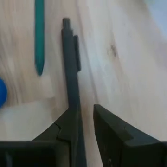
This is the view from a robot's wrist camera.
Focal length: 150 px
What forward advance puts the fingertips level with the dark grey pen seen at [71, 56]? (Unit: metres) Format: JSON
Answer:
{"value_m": 0.027}
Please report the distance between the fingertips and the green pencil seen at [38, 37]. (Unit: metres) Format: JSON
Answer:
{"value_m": 0.069}
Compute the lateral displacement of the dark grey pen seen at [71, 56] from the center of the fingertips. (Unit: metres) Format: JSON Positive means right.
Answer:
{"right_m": -0.011}
